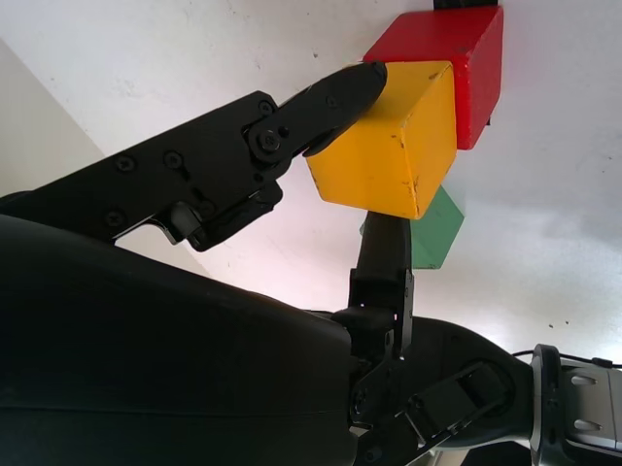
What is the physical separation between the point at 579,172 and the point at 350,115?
171mm

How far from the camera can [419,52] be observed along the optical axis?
0.501 ft

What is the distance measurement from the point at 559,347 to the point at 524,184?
20.8 centimetres

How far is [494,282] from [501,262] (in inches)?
1.26

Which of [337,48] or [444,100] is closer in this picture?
[444,100]

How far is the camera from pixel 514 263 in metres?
0.298

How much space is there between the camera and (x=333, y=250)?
1.452 ft

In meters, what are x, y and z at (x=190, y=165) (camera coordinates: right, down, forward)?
(-0.028, -0.015, 0.081)

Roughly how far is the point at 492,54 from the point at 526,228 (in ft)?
0.462

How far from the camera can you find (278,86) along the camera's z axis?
0.909ft

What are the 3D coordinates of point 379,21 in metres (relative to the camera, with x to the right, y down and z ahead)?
(0.032, -0.113, 0.201)

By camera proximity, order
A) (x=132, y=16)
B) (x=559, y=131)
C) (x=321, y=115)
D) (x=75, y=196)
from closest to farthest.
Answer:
(x=75, y=196), (x=321, y=115), (x=559, y=131), (x=132, y=16)

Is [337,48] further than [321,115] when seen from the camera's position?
Yes

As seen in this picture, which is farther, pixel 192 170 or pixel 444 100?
pixel 444 100

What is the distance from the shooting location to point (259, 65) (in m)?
0.269

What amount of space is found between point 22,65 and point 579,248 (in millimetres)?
619

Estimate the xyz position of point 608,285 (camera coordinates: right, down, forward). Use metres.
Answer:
(0.205, 0.037, 0.267)

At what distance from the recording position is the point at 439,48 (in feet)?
0.495

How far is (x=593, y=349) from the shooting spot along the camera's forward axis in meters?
0.334

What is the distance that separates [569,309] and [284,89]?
0.931 feet

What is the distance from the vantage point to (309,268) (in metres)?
0.523

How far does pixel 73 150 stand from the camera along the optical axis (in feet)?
2.019

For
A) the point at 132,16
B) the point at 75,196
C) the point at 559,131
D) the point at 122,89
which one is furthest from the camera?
the point at 122,89
